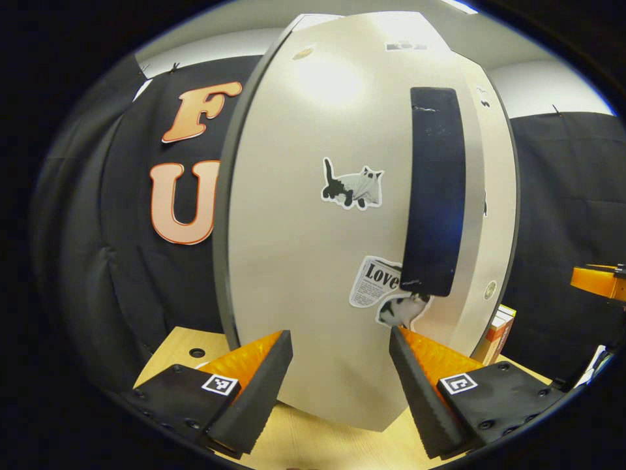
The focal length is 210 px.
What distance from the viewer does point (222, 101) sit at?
1.902 ft

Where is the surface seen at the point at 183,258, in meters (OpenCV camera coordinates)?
(-0.459, 0.091, 0.629)

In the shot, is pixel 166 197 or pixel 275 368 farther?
pixel 166 197

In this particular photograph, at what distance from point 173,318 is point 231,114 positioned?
0.913 m

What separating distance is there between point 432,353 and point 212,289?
71.9cm

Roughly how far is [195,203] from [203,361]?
577 mm

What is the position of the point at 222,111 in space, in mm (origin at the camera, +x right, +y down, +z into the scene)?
(-350, -505, 587)

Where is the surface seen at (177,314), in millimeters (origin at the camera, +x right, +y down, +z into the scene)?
(-561, 355, 655)

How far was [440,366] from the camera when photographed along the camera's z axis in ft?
0.236

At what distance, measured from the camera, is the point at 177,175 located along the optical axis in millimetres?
582

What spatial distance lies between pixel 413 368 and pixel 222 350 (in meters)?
0.714

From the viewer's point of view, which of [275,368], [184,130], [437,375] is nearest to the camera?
[437,375]

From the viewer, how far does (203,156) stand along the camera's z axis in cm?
59.0

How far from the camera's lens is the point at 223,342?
61.6cm

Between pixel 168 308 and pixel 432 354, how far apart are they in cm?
90.4

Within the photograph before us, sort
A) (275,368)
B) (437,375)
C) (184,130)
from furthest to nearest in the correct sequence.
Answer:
(184,130) → (275,368) → (437,375)

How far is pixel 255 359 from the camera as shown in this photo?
0.320 ft

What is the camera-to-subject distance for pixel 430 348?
9.3cm

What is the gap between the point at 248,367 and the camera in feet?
0.285

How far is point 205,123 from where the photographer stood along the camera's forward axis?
58.1cm

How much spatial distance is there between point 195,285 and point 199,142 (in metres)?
0.564

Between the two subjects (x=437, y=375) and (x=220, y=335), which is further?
(x=220, y=335)
